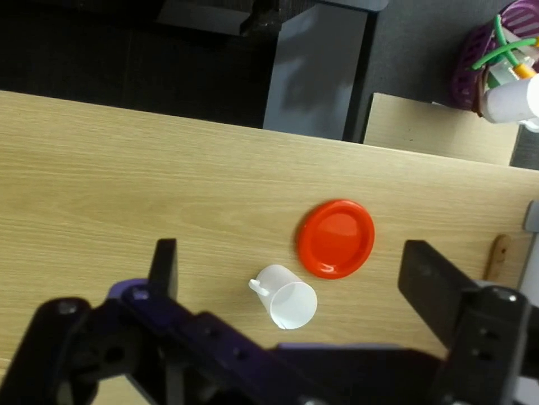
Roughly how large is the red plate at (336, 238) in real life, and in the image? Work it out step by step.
Real size ≈ 13.2 cm
Edge pixels: (336, 200), (336, 278)
Size in the image = 278 − 200 = 78 px
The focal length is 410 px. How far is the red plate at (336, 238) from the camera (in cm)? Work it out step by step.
Depth = focal length × real size ÷ size in the image = 410 × 13.2 ÷ 78 = 69.4 cm
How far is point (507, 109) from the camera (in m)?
0.720
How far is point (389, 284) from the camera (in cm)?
72.3
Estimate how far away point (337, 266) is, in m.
0.687
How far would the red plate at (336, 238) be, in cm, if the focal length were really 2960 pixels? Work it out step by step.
Depth = focal length × real size ÷ size in the image = 2960 × 13.2 ÷ 78 = 500.9 cm
